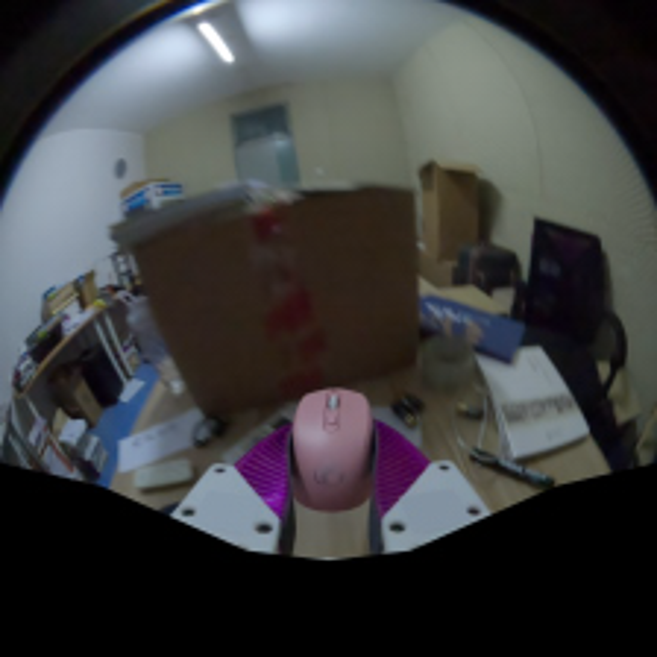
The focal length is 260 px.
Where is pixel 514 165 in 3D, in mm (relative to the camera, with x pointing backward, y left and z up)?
(-1157, -1338, 1167)

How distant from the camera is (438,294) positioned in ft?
2.40

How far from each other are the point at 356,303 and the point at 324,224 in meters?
0.12

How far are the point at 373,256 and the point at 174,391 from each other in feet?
1.60

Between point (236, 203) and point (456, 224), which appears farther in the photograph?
point (456, 224)

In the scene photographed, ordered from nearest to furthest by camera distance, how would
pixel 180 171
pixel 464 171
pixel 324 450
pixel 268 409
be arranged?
pixel 324 450, pixel 268 409, pixel 464 171, pixel 180 171

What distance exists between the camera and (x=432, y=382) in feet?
1.33

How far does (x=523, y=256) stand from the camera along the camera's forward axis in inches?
55.23

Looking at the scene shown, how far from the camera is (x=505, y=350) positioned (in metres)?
0.41

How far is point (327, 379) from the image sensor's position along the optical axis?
427 mm

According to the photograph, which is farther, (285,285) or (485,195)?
(485,195)

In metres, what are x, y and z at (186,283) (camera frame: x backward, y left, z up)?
(-0.301, 0.190, 0.060)

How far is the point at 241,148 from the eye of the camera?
111.73 inches

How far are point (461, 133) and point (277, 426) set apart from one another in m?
2.69

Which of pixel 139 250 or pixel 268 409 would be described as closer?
pixel 139 250

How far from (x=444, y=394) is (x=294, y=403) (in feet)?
0.83

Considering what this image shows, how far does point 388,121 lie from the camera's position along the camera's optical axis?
9.115ft

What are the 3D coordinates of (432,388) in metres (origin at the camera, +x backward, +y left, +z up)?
(-0.404, -0.176, -0.103)

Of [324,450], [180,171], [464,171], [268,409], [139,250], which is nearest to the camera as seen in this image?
[324,450]

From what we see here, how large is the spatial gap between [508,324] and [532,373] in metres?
0.20

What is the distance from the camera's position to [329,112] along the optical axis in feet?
8.82

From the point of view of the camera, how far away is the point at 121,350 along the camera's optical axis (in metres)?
1.81

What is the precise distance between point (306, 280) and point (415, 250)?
0.17 metres
